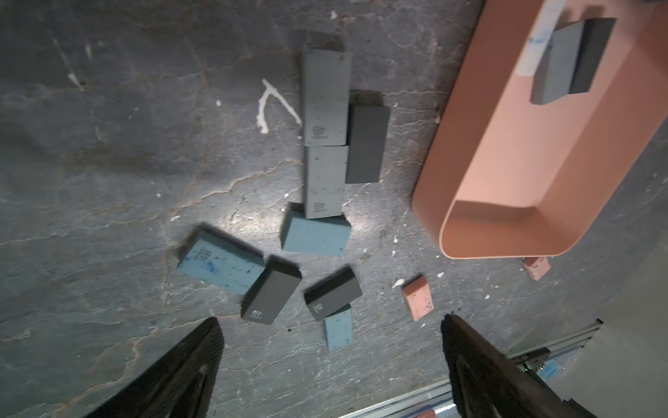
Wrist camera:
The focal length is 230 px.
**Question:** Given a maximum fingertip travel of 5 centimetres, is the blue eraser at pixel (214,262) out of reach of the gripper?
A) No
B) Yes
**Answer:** B

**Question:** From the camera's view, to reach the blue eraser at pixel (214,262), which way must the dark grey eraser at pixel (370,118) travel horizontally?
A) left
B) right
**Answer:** A

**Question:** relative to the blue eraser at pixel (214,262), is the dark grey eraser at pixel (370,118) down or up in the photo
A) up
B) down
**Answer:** A

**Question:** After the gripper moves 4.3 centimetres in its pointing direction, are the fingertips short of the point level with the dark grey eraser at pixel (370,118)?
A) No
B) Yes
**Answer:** B

